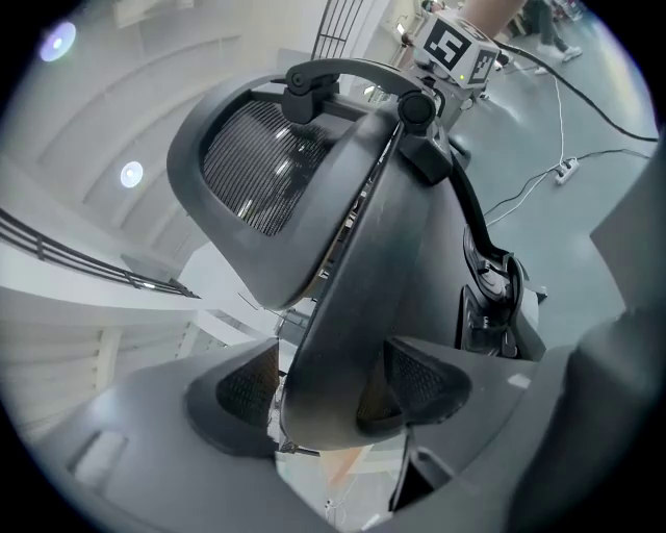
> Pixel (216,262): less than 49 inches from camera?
no
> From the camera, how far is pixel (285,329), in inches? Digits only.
93.5
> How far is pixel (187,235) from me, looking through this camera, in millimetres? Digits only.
4643
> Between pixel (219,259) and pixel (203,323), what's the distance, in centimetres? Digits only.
152.5
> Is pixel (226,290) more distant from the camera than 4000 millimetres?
no
